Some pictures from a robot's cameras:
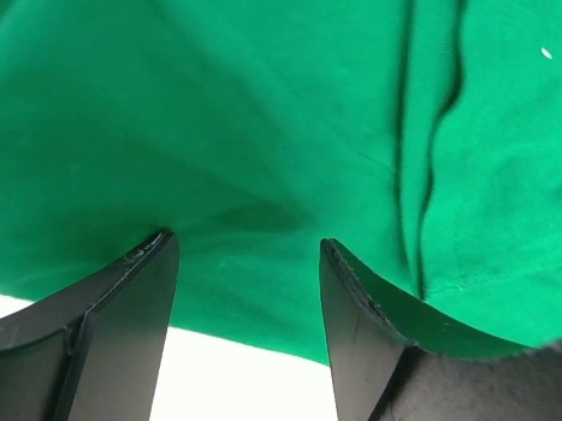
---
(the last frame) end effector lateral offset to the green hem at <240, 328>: left by 3 mm
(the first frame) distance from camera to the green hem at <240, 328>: 178 mm
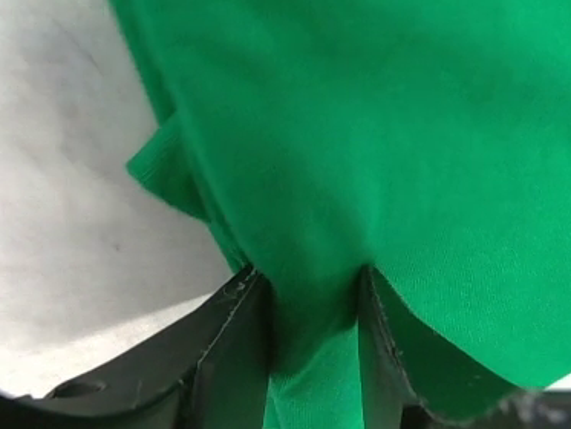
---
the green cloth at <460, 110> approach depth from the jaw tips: 30 mm
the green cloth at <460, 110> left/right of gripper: right
